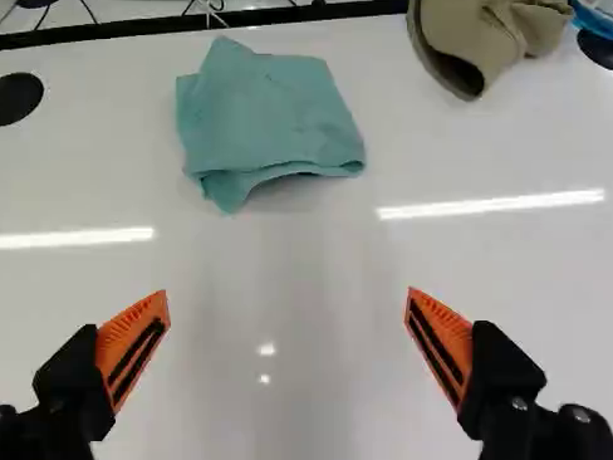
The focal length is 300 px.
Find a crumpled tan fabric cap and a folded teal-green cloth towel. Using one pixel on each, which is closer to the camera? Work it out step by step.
Crumpled tan fabric cap: pixel (477, 8), depth: about 40.9 cm
Folded teal-green cloth towel: pixel (263, 120), depth: about 31.4 cm
Compare the depths: 31.4 < 40.9
Closer to the camera: folded teal-green cloth towel
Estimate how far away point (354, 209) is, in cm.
32.3
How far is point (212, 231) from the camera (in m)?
0.31
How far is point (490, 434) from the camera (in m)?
0.10
